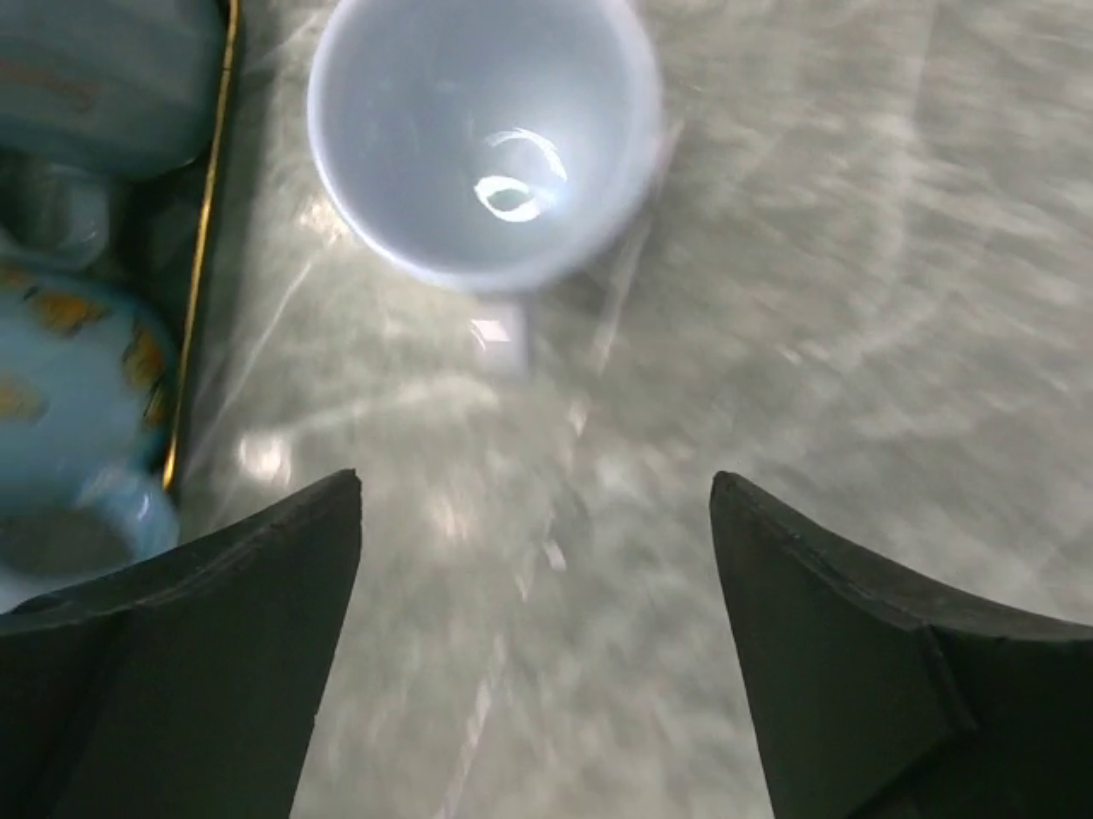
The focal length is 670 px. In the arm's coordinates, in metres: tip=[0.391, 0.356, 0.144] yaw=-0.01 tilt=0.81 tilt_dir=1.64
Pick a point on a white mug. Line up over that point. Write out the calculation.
White mug: pixel (484, 128)
Where the gripper would land: (574, 432)
Offset right in the picture ≈ -0.024 m
Offset up in the picture ≈ 0.100 m
Picture right, in the arm's axes = (cos(yaw), sin(yaw)) = (cos(-0.01), sin(-0.01)) = (1.000, -0.010)
Picture up, in the arm's axes = (-sin(yaw), cos(yaw)) = (0.010, 1.000)
Move = offset right × picture right + offset up × picture up = -0.024 × (1.000, -0.010) + 0.100 × (0.010, 1.000) = (-0.023, 0.100) m
New position = tip + move = (0.391, 0.356) + (-0.023, 0.100) = (0.368, 0.456) m
Distance to move = √((-0.023)² + 0.100²) = 0.103 m
Lined up to begin with (within 0.02 m)? 0.103 ≥ 0.02, so no
